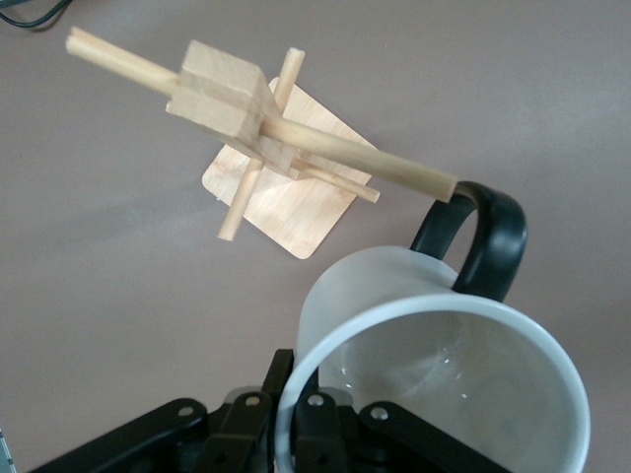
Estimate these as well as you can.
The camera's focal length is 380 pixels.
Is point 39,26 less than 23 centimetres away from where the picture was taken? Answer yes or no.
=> no
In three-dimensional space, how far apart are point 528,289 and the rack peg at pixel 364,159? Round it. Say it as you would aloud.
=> forty-three centimetres
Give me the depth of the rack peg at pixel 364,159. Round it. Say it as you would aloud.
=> fourteen centimetres
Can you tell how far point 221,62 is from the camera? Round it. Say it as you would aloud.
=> twelve centimetres
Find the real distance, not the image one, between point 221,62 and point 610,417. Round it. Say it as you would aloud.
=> sixty-two centimetres
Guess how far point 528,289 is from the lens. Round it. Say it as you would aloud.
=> forty-eight centimetres
